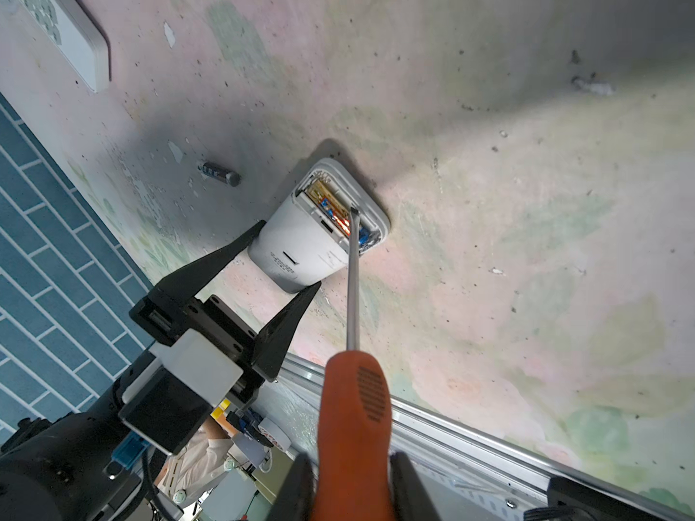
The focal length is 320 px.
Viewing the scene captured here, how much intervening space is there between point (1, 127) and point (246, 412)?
0.742 metres

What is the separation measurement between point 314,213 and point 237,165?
92 millimetres

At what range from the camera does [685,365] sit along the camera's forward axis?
0.427ft

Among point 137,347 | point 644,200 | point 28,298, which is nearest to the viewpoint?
point 644,200

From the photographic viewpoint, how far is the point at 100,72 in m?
0.269

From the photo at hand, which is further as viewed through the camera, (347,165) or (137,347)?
(137,347)

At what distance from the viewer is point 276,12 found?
6.20 inches

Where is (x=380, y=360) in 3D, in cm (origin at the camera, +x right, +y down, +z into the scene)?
(2.9, 8.3, 28.1)

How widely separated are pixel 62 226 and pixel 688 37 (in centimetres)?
86.1

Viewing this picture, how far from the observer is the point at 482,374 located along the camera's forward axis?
21.0 centimetres

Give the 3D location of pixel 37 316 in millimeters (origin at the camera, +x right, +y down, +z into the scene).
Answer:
(-600, 103, 624)

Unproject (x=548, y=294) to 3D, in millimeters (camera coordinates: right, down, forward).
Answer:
(93, 15, 150)

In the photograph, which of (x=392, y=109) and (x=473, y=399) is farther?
(x=473, y=399)

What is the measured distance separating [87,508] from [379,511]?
192 millimetres

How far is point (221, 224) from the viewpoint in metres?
0.321

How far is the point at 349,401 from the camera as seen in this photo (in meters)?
0.082

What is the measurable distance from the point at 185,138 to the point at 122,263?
1.941 feet

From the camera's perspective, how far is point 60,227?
0.648 meters

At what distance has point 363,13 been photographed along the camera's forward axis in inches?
5.28

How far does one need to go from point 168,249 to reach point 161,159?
0.200 metres

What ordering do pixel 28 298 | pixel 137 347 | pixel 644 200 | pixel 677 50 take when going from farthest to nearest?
pixel 137 347 → pixel 28 298 → pixel 644 200 → pixel 677 50

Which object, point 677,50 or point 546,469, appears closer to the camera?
point 677,50

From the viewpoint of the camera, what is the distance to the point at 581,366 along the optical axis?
16.1 centimetres
